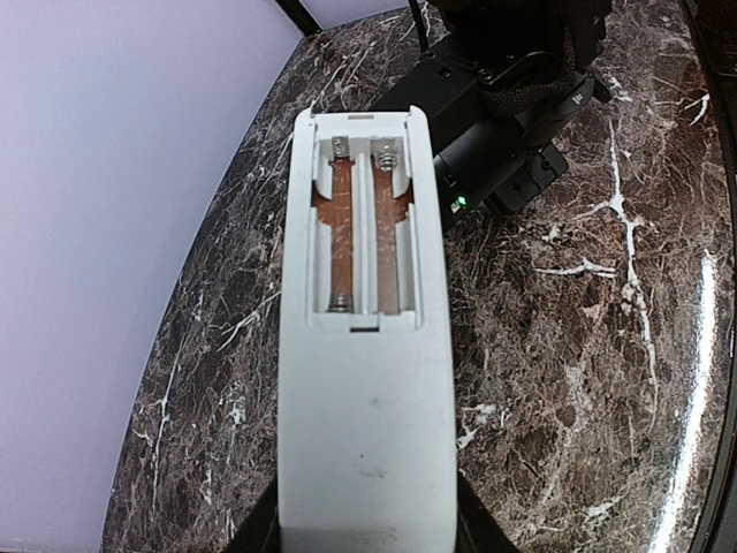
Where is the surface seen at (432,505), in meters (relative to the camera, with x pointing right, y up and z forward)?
(0.014, -0.043, 0.066)

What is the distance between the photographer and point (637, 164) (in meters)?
0.294

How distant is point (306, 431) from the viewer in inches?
2.80

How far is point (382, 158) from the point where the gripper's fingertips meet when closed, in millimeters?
85

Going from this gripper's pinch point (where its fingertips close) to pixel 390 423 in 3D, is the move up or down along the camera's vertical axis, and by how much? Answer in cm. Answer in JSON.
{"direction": "up", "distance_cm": 2.6}

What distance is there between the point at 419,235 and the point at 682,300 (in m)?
0.287

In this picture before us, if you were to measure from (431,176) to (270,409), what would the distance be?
372 mm

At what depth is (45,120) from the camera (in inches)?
16.23

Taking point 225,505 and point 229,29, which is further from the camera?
point 229,29

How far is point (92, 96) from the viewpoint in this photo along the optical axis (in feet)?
1.522

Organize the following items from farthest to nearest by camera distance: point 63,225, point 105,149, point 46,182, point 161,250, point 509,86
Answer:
point 161,250, point 105,149, point 63,225, point 46,182, point 509,86

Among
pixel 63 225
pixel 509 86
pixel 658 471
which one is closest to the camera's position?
pixel 509 86

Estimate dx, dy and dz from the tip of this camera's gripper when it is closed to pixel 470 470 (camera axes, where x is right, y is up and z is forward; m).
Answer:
(0.086, -0.098, 0.186)

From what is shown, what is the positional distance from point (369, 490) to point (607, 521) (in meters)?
0.265

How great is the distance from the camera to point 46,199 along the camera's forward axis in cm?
43.7

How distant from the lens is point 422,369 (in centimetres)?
7.5

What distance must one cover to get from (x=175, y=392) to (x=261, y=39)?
2.241 feet

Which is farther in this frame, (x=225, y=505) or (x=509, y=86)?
(x=225, y=505)

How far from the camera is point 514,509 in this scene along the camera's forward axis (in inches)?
9.78

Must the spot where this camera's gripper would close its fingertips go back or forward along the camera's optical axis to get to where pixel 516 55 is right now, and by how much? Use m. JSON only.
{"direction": "forward", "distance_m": 0.051}

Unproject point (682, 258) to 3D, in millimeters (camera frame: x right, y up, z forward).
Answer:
(264, 16, 247)

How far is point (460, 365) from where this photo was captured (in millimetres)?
319

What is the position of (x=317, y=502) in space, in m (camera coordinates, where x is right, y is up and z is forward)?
(-0.008, -0.042, 0.066)

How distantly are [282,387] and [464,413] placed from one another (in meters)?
0.264

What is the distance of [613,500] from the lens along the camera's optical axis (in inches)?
8.40

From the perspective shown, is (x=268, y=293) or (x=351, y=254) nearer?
(x=351, y=254)

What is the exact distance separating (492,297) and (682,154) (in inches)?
9.29
